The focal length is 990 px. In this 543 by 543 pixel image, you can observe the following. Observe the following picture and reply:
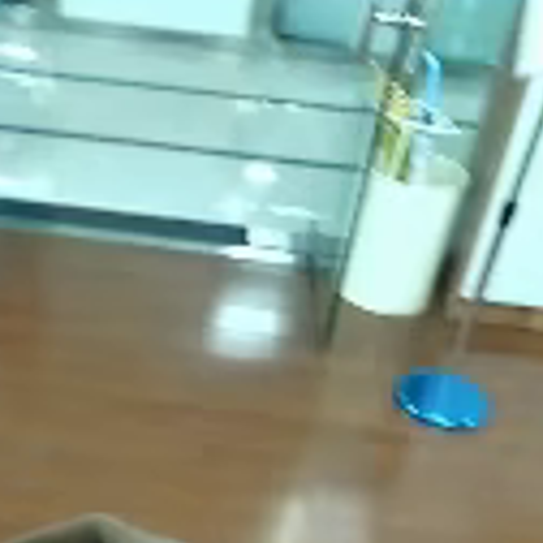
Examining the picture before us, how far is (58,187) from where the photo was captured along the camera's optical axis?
1.332m

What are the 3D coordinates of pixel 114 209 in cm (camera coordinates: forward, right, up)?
(134.7, -21.3, 8.6)

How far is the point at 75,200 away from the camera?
1340 millimetres

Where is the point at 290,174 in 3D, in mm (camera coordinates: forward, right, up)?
(1327, 23, 125)

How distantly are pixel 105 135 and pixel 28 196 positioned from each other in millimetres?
140

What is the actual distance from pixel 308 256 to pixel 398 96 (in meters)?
0.266

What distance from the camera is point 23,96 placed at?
1277 millimetres

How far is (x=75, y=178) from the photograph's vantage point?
1327 mm

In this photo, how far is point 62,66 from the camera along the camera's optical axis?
1.259 m

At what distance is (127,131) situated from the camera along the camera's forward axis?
1302mm

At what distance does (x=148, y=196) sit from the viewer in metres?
1.342

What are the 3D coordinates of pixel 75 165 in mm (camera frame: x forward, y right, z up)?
(1318, -260, 141)

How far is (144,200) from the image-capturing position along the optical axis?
4.409ft

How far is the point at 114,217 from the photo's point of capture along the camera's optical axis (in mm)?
1347
